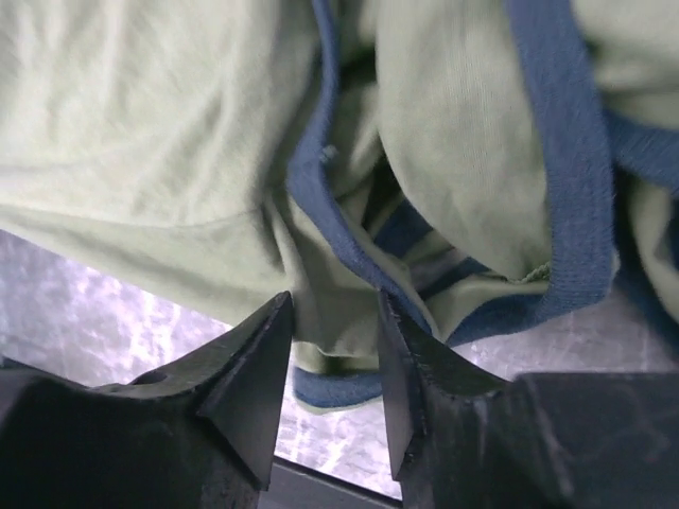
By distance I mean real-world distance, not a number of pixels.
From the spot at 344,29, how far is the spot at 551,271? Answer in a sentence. In the real scene, the spot at 344,29 and the spot at 551,271 are separated by 0.107 meters, point to point.
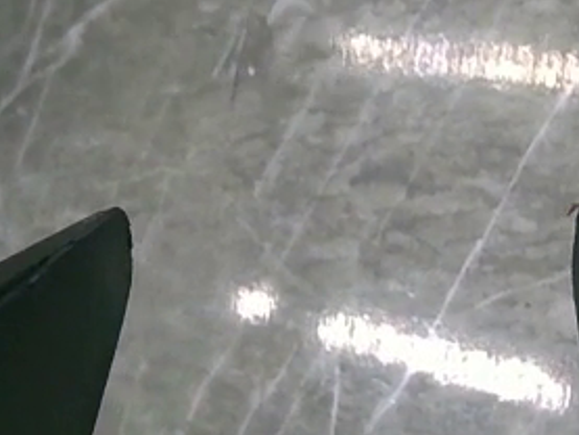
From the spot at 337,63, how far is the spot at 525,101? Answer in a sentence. In the real scene, the spot at 337,63 and the spot at 525,101 are separated by 0.090 meters, point to point.
